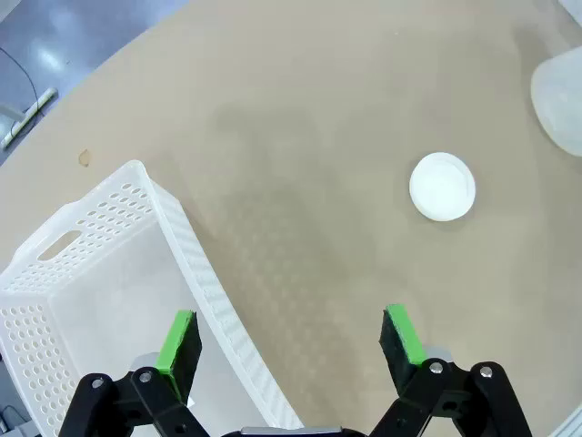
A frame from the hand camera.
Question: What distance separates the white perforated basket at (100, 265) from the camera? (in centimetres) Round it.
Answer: I'd estimate 26 centimetres.

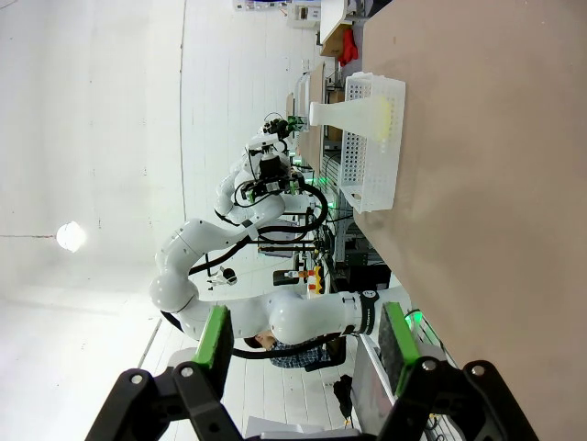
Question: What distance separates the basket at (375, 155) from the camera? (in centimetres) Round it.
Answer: I'd estimate 64 centimetres.

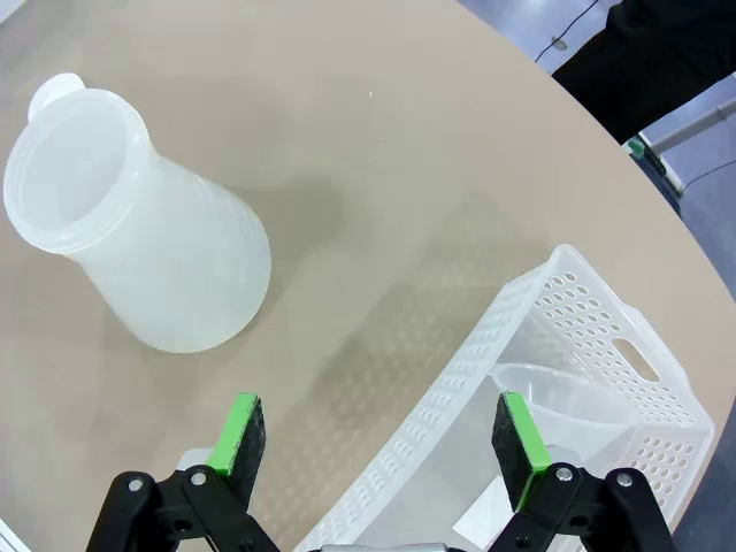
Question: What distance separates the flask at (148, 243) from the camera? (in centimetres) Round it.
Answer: I'd estimate 12 centimetres.

